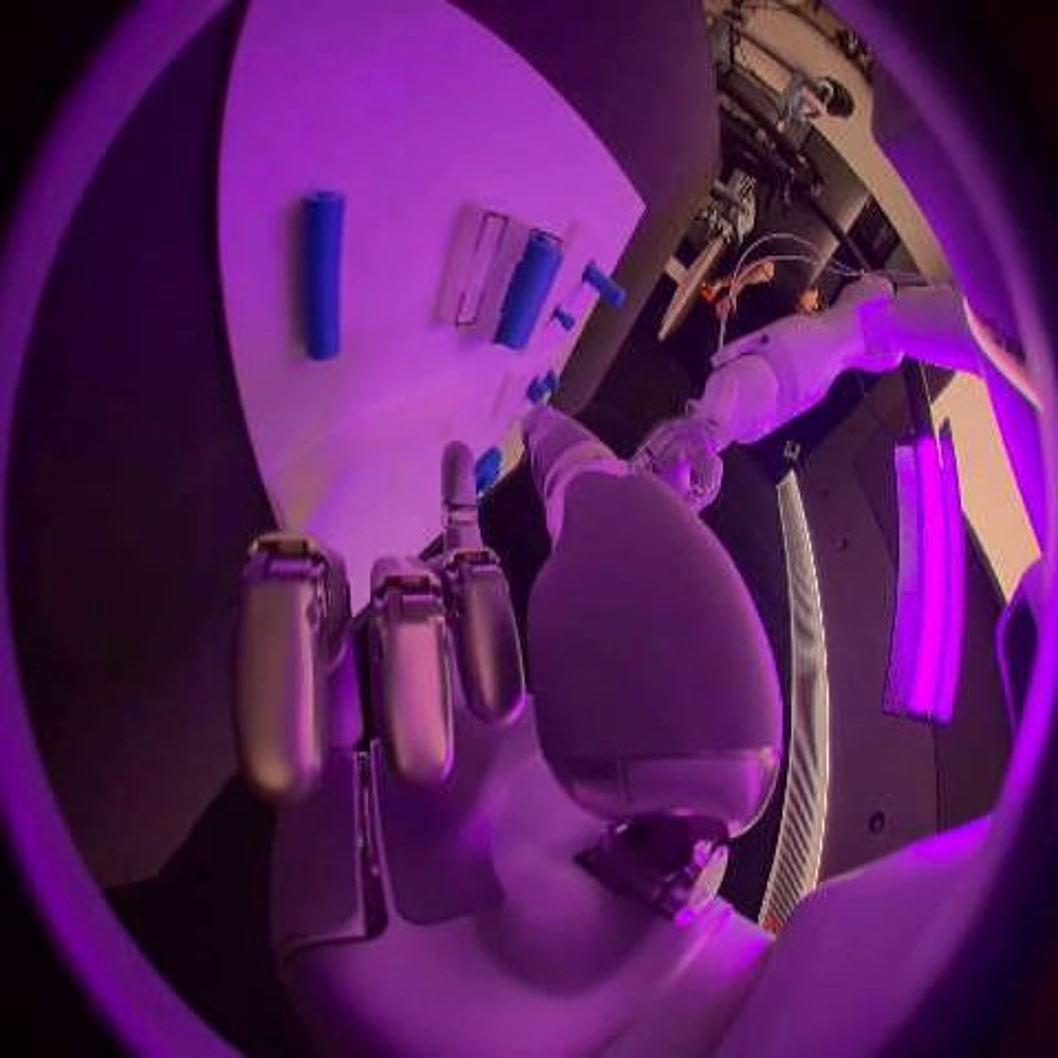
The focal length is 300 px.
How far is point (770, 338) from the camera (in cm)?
29.4
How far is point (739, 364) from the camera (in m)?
0.311
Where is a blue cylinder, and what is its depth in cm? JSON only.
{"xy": [530, 285], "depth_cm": 16.1}
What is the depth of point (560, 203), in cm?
16.1
